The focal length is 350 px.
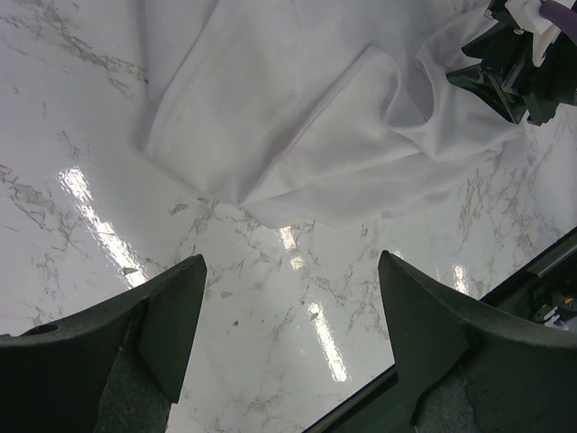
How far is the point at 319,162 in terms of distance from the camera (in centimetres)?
29.6

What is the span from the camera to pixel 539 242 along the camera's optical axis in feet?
1.741

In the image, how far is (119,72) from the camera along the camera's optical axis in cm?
24.2

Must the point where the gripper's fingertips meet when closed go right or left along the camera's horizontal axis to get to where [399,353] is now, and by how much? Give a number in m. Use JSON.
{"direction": "right", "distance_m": 0.038}

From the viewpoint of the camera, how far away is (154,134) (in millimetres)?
255

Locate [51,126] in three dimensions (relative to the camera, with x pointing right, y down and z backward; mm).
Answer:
(-162, -61, -233)

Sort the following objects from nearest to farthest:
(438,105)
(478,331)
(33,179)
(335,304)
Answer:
(478,331), (33,179), (438,105), (335,304)

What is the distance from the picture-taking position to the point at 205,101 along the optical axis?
10.61 inches

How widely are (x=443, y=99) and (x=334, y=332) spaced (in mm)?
268

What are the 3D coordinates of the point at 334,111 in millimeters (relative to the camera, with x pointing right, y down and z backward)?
(36, -92, -306)

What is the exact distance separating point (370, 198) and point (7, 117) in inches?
11.02

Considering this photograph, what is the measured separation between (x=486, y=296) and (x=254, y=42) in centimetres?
46.0

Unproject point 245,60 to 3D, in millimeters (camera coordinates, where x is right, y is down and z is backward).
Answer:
(-38, -123, -275)

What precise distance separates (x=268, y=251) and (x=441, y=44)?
0.872 ft

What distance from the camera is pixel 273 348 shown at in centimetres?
36.2

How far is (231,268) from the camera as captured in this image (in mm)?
318

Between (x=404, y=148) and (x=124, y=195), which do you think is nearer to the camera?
(x=124, y=195)

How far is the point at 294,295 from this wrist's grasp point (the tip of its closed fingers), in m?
0.215

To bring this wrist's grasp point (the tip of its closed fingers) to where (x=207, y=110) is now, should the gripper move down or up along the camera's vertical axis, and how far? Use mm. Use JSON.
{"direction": "up", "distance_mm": 101}

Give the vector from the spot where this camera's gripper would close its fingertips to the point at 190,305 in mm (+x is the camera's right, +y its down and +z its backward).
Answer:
(-36, 13, 21)

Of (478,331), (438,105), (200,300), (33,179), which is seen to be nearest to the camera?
(478,331)

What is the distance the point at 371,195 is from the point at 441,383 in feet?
0.842

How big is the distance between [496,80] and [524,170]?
28.4 centimetres

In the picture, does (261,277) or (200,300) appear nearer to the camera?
(200,300)

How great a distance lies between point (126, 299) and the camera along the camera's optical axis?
96 mm

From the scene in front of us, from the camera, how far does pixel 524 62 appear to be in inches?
8.83
